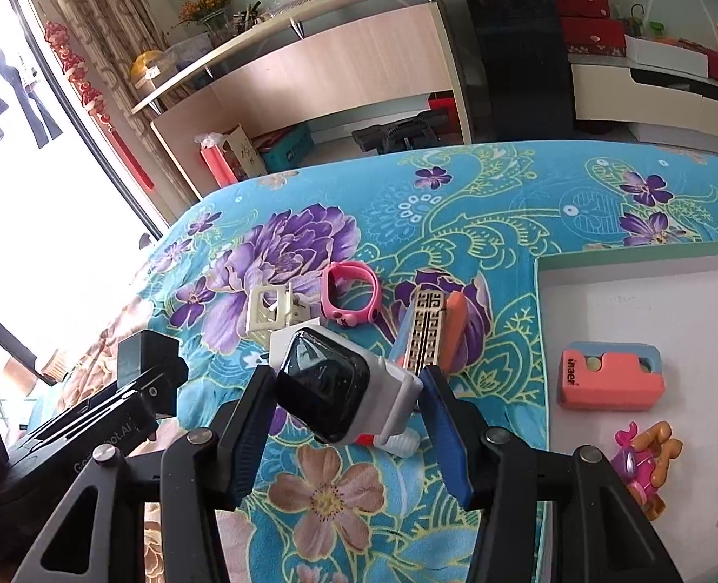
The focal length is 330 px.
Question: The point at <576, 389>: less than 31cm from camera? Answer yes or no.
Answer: yes

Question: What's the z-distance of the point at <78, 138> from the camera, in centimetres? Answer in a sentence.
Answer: The distance from the camera to the point at <78, 138> is 103.8cm.

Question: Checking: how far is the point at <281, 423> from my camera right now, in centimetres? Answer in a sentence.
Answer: Relative to the camera, the point at <281, 423> sits at a depth of 21.9cm.

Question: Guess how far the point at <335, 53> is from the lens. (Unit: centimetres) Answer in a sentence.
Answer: Seen from the camera, the point at <335, 53> lies at a depth of 115.0cm.

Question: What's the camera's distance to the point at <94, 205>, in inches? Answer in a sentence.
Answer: In camera coordinates, the point at <94, 205> has a depth of 52.5in.

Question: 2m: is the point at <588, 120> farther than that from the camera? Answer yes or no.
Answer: no

